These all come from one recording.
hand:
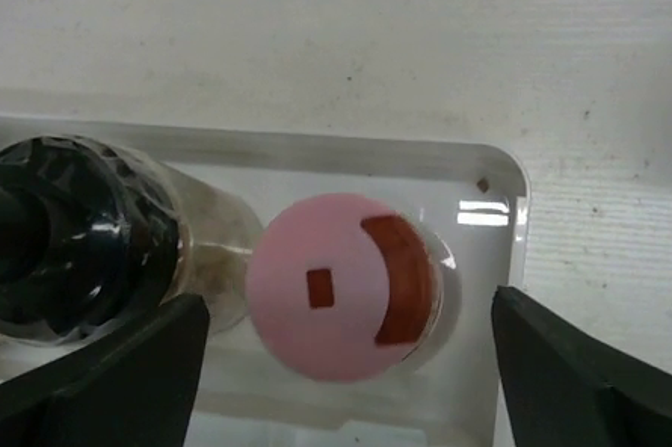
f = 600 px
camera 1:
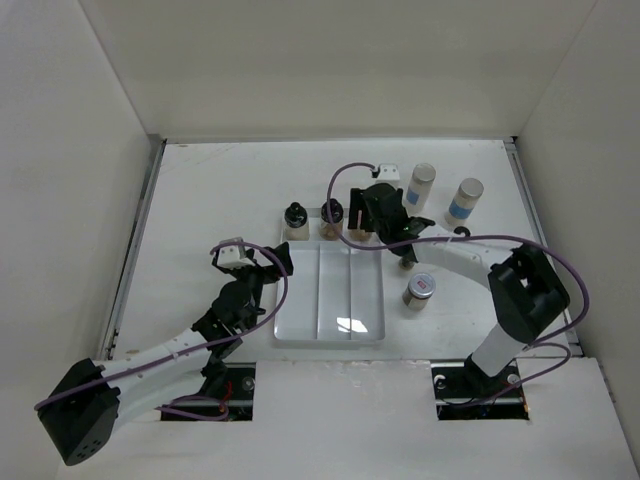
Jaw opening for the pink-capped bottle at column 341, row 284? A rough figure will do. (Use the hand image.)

About 2 inches

